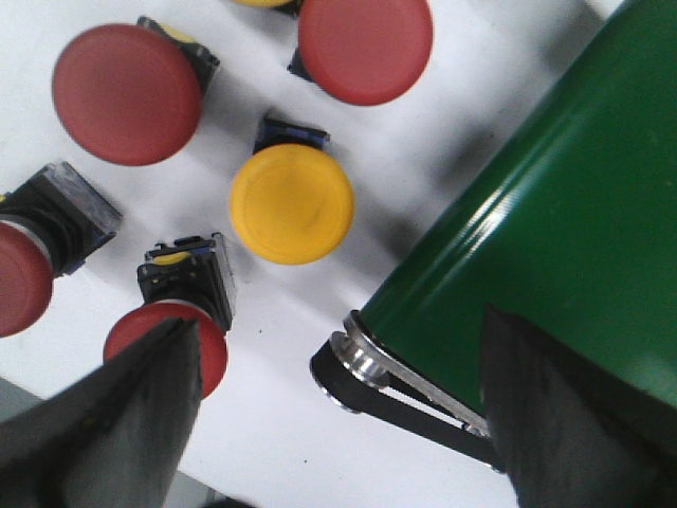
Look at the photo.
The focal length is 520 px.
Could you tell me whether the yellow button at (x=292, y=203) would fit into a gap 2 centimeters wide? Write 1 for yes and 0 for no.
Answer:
0
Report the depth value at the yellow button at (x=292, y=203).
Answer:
15.7 centimeters
